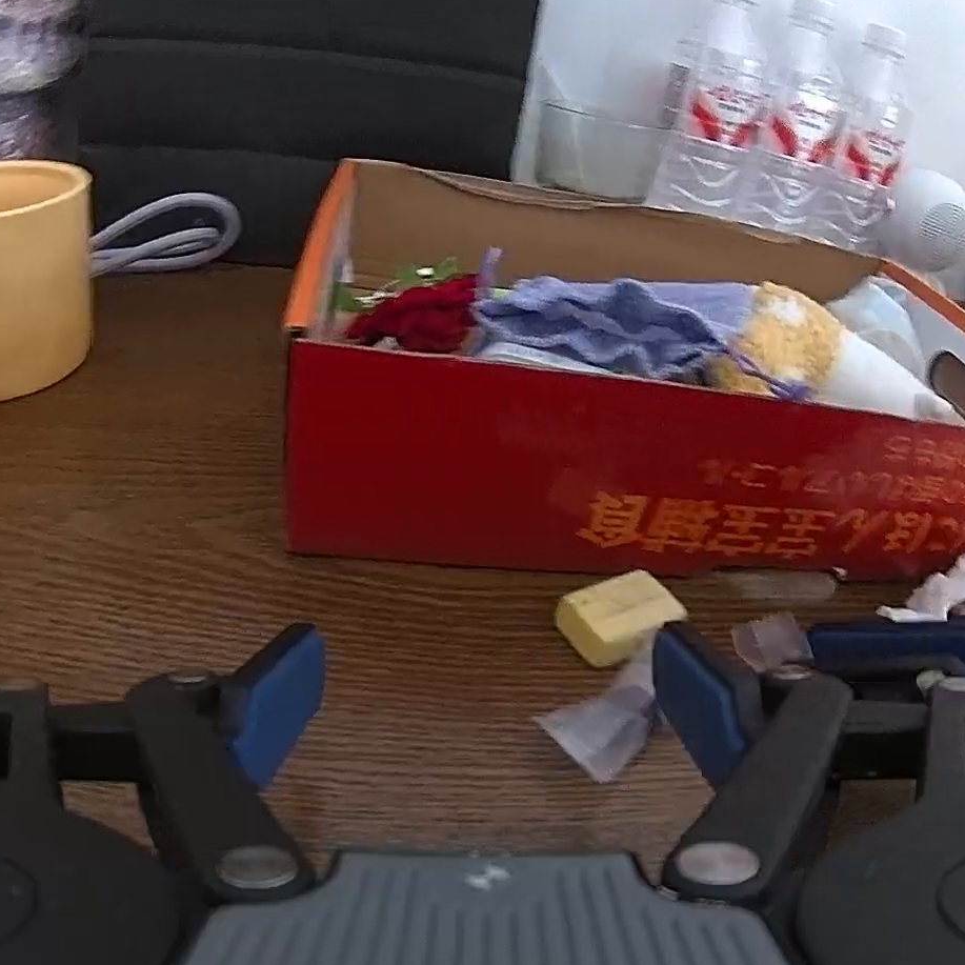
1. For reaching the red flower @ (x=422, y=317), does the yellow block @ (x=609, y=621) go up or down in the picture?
up
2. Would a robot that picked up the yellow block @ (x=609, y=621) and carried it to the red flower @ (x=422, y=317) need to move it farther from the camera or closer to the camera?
farther
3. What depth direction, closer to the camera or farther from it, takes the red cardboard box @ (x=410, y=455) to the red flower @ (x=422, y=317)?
farther
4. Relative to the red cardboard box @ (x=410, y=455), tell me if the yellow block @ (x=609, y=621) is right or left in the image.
right
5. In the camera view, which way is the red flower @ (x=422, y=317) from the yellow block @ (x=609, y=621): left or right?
left
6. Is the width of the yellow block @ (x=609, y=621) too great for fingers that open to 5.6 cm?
Nope.
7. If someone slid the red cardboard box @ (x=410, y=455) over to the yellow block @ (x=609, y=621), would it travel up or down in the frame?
down
